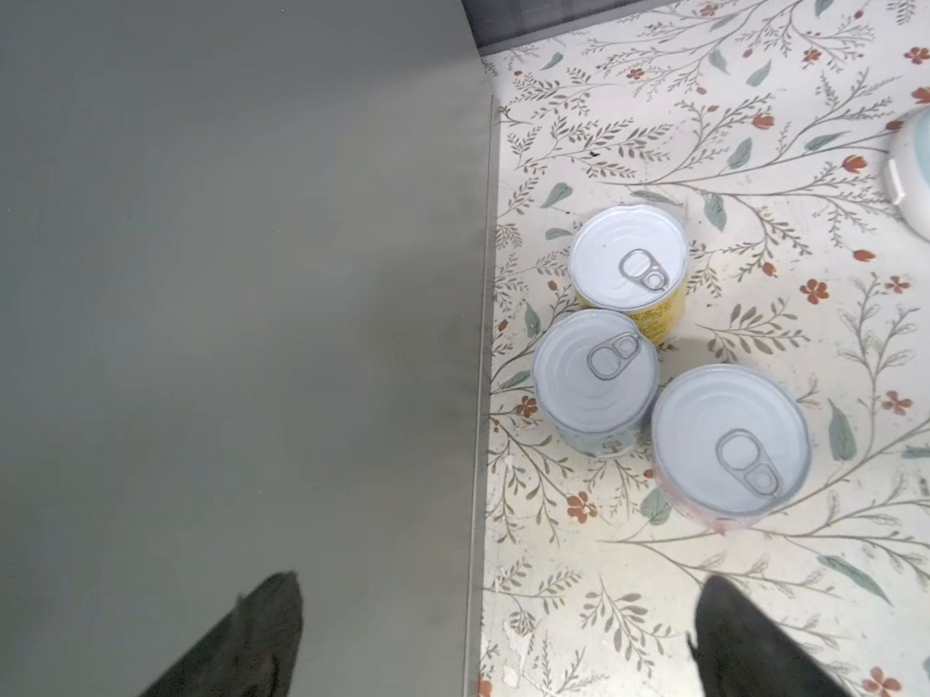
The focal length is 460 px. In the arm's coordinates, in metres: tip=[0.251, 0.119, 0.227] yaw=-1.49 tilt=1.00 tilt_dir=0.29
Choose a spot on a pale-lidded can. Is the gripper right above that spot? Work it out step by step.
Pale-lidded can: at (597, 361)
Going straight down, the gripper lands at: (604, 603)
Gap right in the image ≈ 0.017 m
Gap up in the image ≈ 0.119 m
Image right, in the arm's axes = (cos(yaw), sin(yaw)) = (cos(-1.49), sin(-1.49)) = (0.081, -0.997)
Image up, in the arm's axes = (-sin(yaw), cos(yaw)) = (0.997, 0.081)
Move = gap right × image right + gap up × image up = 0.017 × (0.081, -0.997) + 0.119 × (0.997, 0.081) = (0.120, -0.007) m
Goal = tip + move = (0.251, 0.119) + (0.120, -0.007) = (0.371, 0.112) m
Length of the move = √(0.120² + (-0.007)²) = 0.120 m
Lined up (within 0.02 m)? 0.120 ≥ 0.02, so no
